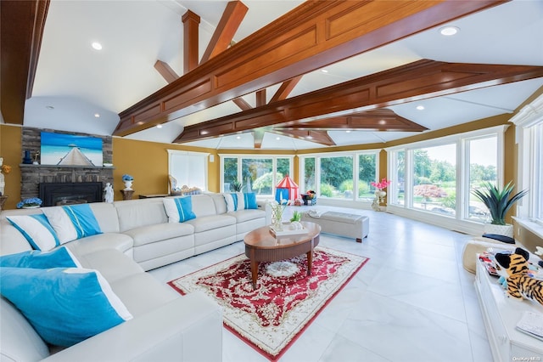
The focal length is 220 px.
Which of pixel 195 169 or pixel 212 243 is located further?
pixel 195 169

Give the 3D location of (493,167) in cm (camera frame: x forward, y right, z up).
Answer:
(428, 427, 25)

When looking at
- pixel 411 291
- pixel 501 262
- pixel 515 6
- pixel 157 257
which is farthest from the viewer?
pixel 157 257

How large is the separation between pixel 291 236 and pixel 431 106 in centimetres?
363

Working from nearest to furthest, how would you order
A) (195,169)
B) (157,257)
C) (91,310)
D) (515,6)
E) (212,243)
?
(91,310), (515,6), (157,257), (212,243), (195,169)

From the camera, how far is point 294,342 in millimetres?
1763

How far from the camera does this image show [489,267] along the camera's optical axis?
6.97 feet

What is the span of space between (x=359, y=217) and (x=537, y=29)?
3169 mm

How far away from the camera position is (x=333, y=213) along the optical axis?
457cm

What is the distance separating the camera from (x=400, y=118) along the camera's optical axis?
4785 mm

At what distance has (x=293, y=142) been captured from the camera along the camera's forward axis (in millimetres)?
8766

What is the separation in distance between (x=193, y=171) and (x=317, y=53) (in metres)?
7.14

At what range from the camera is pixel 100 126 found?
5.55m

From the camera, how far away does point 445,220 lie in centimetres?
513

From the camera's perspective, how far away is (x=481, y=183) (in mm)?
4492

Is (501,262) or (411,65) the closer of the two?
(501,262)

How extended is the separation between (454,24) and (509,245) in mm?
2737

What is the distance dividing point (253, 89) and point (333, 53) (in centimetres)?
101

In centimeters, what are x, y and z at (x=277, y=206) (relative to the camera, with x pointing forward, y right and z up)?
(343, 9, -40)

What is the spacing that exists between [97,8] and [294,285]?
13.4 ft

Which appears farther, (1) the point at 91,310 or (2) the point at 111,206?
(2) the point at 111,206

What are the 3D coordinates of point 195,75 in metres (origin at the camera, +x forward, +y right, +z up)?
(2.85, -0.97, 1.35)

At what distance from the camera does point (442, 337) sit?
180 cm
